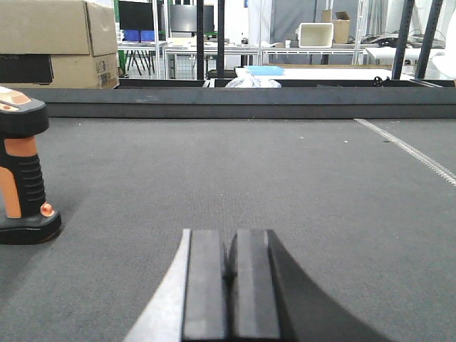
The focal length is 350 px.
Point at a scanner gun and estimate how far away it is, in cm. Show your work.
Position in the image: (25, 179)
Edges: (30, 97), (30, 244)
Span in the image = 244 − 97 = 147 px
True span ≈ 16.2 cm
Distance from the camera = focal length × true span ÷ span in the image = 350 × 16.2 ÷ 147 = 38.6 cm
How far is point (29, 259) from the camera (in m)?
0.379
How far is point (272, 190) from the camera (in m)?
0.535
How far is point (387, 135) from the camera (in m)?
0.797
